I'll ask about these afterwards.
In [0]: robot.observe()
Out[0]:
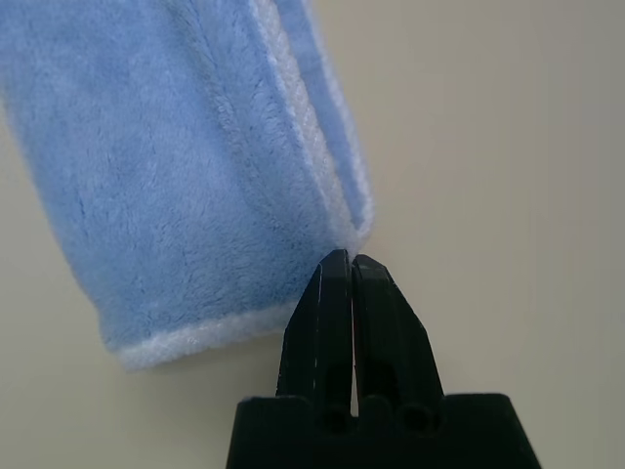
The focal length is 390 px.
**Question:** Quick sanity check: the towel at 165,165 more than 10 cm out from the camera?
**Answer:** yes

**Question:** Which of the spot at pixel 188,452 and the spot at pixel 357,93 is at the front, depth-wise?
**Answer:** spot at pixel 188,452

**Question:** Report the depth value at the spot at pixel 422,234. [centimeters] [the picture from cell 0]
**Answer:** 19.9

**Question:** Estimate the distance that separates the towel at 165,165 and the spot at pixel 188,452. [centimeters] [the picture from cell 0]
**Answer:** 11.1

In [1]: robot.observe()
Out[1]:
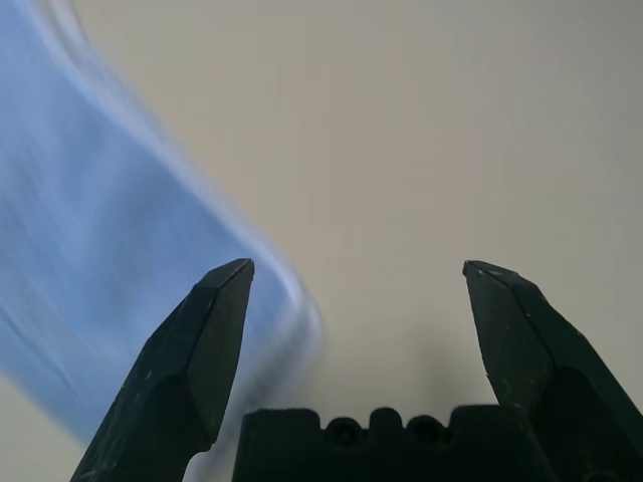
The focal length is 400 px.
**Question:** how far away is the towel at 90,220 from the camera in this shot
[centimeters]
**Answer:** 18.1

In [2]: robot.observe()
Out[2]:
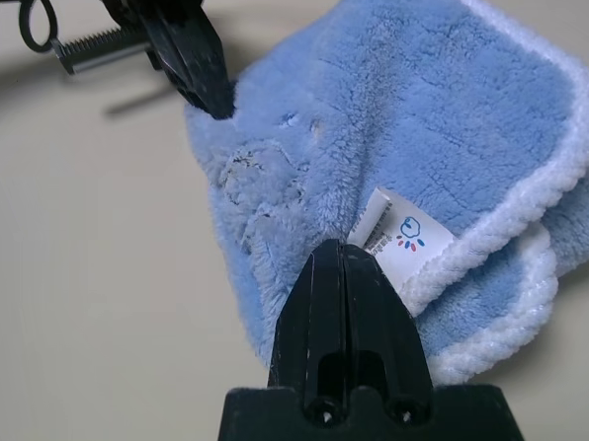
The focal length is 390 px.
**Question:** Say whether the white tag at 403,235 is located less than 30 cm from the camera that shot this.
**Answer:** yes

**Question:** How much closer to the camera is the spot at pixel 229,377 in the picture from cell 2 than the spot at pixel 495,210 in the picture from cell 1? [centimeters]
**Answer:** 15.1

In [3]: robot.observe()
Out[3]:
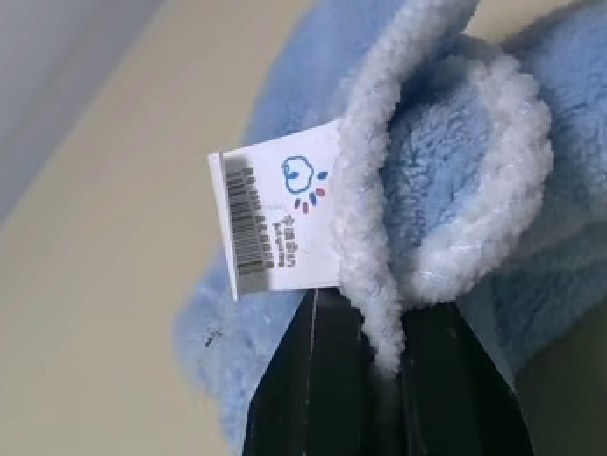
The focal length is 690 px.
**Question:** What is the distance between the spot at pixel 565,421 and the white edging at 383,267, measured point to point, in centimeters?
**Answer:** 7.4

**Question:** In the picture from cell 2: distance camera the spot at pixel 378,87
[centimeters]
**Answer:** 14.7

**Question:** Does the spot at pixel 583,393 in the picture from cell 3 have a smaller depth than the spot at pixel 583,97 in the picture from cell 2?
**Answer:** no

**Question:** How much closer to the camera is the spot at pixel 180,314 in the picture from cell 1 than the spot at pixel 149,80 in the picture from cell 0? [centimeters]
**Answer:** 4.3

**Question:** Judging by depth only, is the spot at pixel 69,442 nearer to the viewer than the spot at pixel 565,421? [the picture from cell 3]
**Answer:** no

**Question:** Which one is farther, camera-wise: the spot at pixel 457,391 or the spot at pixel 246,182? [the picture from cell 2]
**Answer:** spot at pixel 246,182

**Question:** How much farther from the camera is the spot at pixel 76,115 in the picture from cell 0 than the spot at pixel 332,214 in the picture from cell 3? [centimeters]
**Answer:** 2.4

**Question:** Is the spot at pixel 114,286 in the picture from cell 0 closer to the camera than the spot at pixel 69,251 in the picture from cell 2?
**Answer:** yes

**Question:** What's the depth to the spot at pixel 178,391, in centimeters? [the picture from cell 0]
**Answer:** 14.9

